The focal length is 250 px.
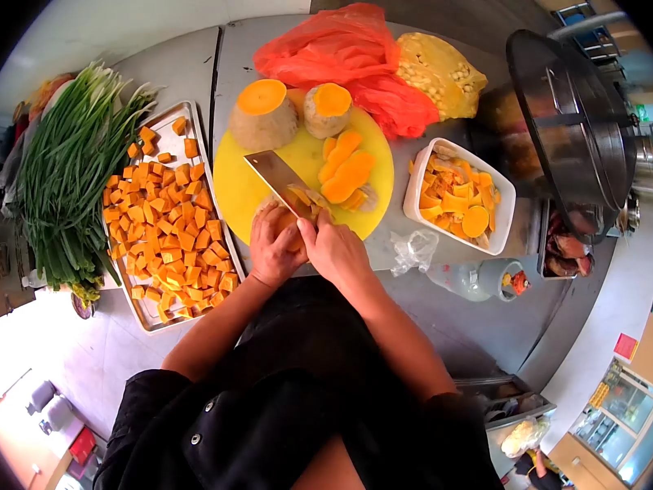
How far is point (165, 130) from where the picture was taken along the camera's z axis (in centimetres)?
54.9

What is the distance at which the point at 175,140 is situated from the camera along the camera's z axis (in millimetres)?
549

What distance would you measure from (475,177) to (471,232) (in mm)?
144

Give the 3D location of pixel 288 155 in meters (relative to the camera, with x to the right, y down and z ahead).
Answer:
(-0.086, -0.200, 0.535)

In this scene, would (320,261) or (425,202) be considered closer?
(320,261)

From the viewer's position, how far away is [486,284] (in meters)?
0.974

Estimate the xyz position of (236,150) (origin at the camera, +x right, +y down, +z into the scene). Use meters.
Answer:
(-0.204, -0.215, 0.516)

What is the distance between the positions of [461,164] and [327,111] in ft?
1.212

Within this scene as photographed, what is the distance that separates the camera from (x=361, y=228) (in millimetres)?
583

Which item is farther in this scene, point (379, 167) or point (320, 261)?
point (379, 167)

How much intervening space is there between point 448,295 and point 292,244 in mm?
1498

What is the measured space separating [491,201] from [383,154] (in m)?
0.340

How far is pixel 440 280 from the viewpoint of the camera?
121.9 centimetres

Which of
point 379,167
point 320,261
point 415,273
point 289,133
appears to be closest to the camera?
point 320,261

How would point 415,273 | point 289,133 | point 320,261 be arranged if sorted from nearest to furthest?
1. point 320,261
2. point 289,133
3. point 415,273

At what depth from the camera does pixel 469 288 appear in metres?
1.051

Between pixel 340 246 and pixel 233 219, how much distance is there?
11.53 inches

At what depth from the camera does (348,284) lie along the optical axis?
35.3cm

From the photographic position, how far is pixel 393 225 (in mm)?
634

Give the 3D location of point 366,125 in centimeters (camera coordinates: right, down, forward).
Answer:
(9.2, -28.5, 54.4)

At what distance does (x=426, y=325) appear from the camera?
1.695 m

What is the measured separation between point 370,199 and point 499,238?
0.396 meters
